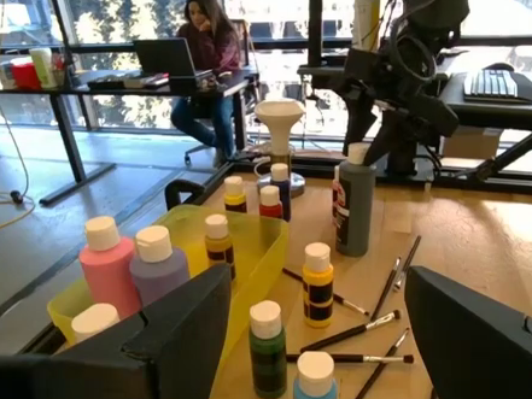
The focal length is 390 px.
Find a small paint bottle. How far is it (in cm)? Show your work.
Location: (316, 282)
Edge pixels: (303, 285), (333, 285)
Size in the image = 333 - 303 = 30 px
Real size: about 3.3 cm
Depth = focal length * real size / size in the image = 390 * 3.3 / 30 = 42.9 cm
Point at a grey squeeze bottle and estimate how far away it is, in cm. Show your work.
Location: (352, 210)
Edge pixels: (352, 256), (358, 144)
Size in the image = sqrt((358 - 352)^2 + (256 - 144)^2) = 112 px
Real size: about 16.4 cm
Depth = focal length * real size / size in the image = 390 * 16.4 / 112 = 57.1 cm
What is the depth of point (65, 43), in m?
3.59
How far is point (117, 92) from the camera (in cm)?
212.3
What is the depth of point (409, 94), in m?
0.46
